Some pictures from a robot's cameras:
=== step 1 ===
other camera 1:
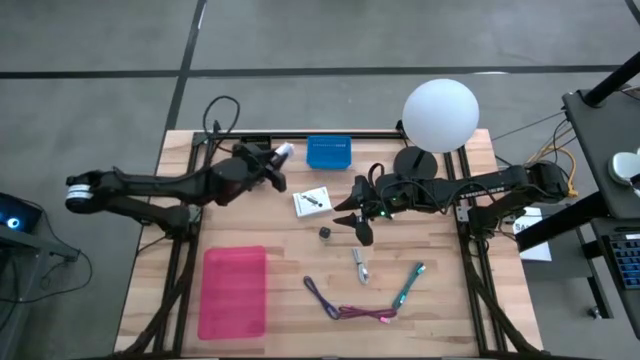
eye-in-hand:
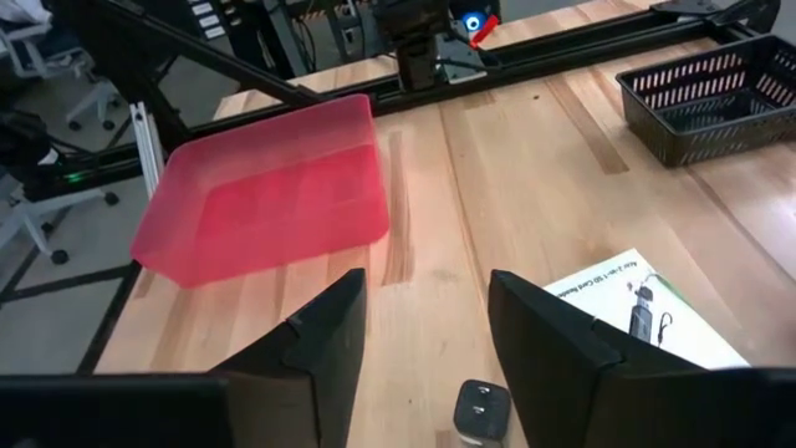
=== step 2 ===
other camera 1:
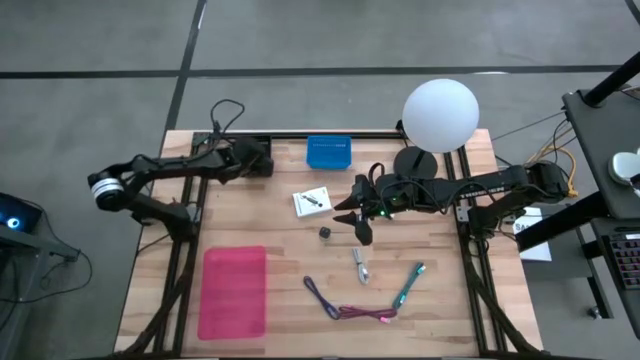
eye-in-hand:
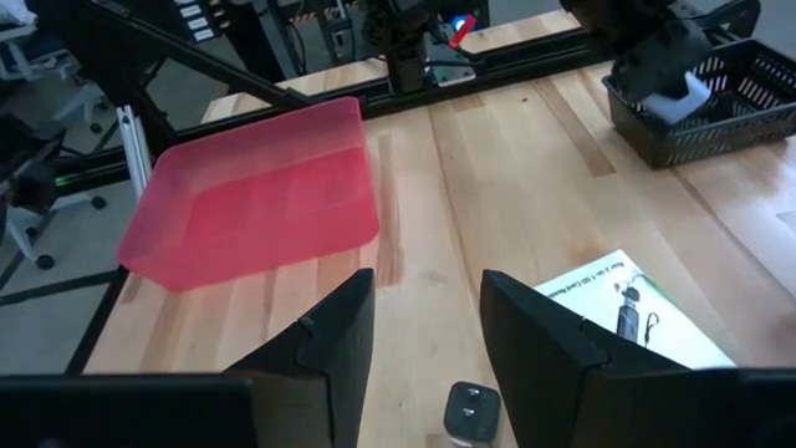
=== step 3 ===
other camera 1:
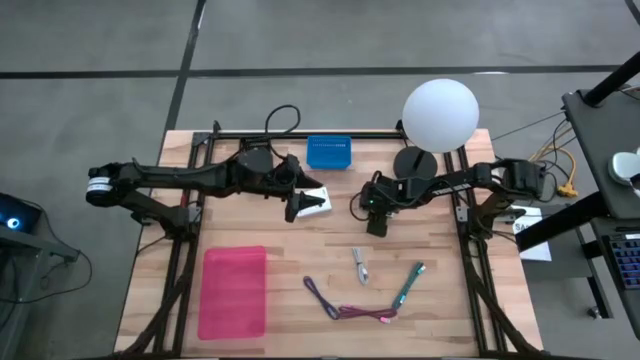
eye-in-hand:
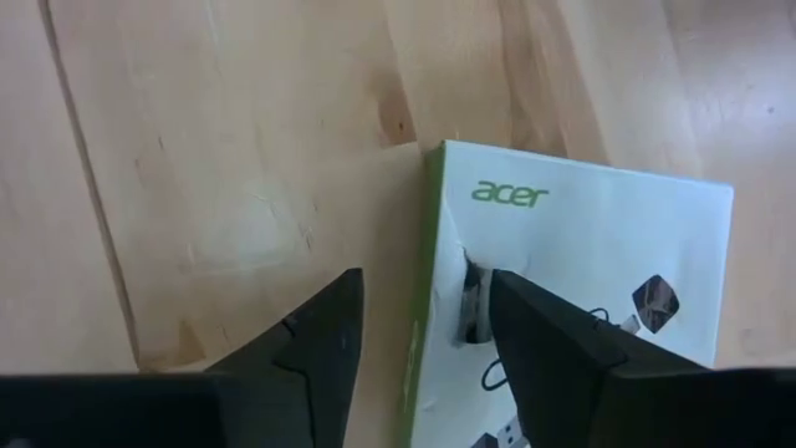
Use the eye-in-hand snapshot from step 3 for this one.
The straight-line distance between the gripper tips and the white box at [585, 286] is 40 mm.
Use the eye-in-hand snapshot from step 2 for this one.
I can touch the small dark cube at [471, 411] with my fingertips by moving 35 mm to the right, 136 mm down and 92 mm forward.
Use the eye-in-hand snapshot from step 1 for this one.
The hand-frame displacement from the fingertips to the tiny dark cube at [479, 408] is 40 mm to the right, 135 mm down and 92 mm forward.
